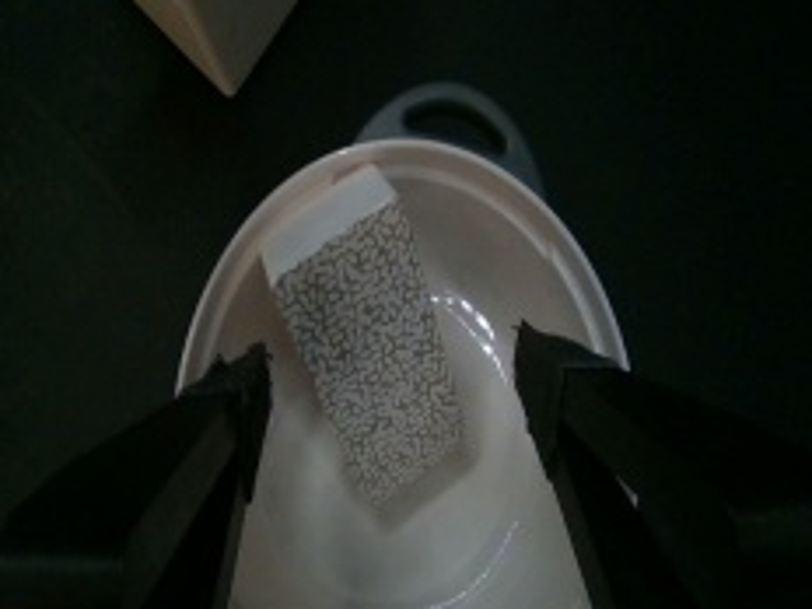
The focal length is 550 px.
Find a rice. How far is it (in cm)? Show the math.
Pixel: (372, 358)
Opposite edges: (309, 367), (431, 316)
Size in pixels = sqrt((431 - 309)^2 + (367 - 316)^2) = 132 px
Physical size: about 3.4 cm
Distance = focal length * physical size / size in pixels = 550 * 3.4 / 132 = 14.2 cm
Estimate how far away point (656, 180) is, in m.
0.192
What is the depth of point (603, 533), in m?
0.111
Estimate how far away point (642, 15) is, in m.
0.202
